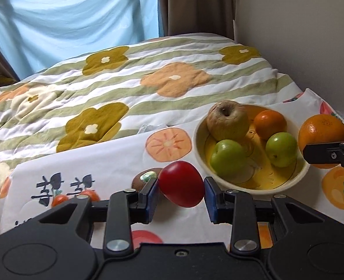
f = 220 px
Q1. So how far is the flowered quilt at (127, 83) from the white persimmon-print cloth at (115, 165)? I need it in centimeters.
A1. Approx. 62.7 cm

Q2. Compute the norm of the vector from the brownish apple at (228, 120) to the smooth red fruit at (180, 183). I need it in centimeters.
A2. Approx. 21.7 cm

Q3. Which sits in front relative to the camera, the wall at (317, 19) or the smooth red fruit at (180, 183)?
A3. The smooth red fruit

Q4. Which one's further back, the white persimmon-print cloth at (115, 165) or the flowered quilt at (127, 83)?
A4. The flowered quilt

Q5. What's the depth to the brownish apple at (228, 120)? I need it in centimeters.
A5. Approx. 33.0 cm

